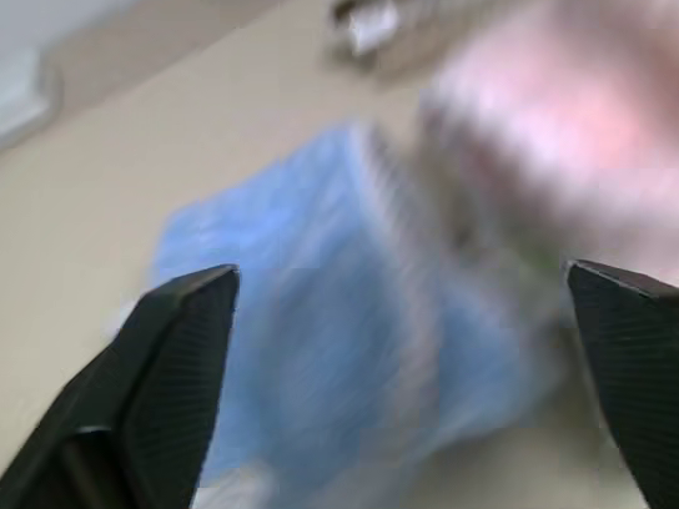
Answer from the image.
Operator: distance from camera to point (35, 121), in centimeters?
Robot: 41.2 cm
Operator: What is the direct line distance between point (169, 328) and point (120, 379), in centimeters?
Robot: 1.0 cm
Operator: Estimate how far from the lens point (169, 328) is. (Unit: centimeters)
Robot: 7.0 cm
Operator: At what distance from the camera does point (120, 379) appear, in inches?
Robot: 2.4 in
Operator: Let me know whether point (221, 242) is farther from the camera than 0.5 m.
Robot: No
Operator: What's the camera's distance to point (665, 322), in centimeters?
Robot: 6.8 cm
